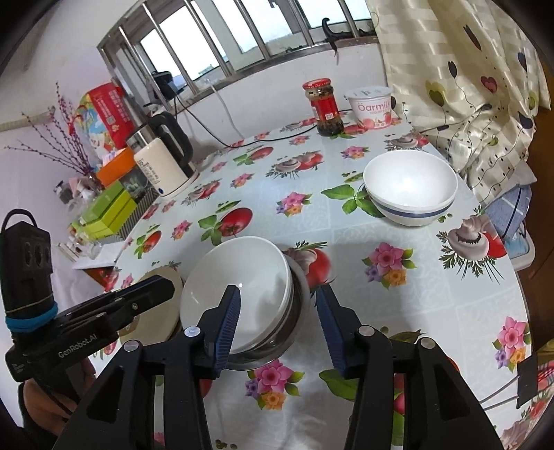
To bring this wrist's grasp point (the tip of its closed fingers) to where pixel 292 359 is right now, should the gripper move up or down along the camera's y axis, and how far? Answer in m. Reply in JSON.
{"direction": "down", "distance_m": 0.082}

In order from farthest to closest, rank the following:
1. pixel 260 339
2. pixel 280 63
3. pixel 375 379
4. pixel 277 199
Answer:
pixel 280 63 → pixel 277 199 → pixel 260 339 → pixel 375 379

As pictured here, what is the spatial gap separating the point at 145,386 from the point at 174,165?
0.60 metres

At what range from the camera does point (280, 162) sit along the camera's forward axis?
0.45 m

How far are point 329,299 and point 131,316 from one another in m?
0.14

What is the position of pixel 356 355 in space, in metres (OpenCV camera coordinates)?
(0.030, 0.045, 0.067)

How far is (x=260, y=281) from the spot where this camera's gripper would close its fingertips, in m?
0.08

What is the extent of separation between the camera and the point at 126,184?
0.67m

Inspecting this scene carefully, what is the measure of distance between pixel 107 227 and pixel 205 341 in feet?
2.28

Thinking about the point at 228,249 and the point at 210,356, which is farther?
the point at 228,249

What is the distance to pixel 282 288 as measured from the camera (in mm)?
191

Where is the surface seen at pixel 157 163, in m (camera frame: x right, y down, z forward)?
(-0.332, -0.199, 0.503)

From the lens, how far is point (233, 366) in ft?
0.49

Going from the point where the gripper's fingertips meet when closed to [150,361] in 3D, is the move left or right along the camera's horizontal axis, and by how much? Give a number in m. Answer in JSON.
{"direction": "left", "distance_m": 0.050}

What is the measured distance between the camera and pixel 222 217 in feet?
1.27

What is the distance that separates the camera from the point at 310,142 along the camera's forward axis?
470mm

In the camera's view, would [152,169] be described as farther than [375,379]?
Yes

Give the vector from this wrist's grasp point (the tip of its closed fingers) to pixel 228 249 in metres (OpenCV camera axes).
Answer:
(-0.050, -0.023, 0.081)

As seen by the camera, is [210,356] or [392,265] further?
[392,265]

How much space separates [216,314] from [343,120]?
1.882 feet

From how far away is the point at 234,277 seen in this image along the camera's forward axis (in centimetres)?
21.5

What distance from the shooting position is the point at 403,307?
0.17m

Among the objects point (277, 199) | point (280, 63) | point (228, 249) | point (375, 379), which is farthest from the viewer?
point (280, 63)

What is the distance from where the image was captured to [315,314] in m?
0.20

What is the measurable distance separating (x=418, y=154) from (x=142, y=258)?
54.8cm

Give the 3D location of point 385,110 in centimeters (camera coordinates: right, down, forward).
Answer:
(24.2, -27.6, 36.8)

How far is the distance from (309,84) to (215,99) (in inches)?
15.23
